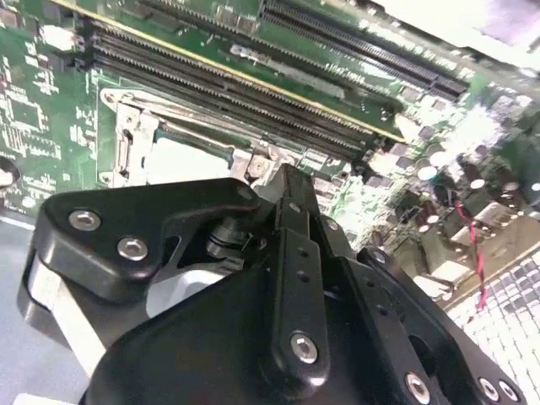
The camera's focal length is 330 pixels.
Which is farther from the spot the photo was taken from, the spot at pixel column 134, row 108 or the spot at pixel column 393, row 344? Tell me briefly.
the spot at pixel column 134, row 108

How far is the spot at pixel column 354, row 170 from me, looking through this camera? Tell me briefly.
I'd say 6.6 inches.

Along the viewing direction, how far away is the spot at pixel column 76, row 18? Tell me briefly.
About 5.2 inches.

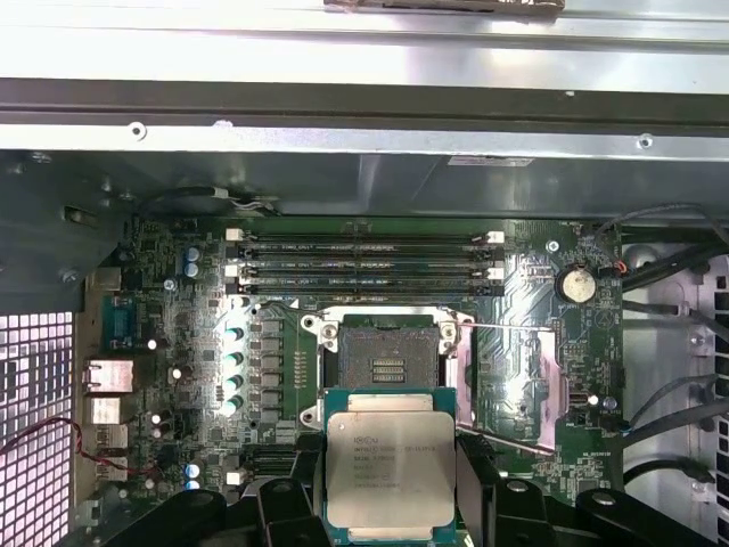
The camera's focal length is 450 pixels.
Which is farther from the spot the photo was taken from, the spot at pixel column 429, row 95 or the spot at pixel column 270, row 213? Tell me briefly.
the spot at pixel column 270, row 213

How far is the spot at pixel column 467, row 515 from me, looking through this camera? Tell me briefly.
I'd say 4.9 inches.

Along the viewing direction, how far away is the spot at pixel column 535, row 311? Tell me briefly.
About 10.7 inches.

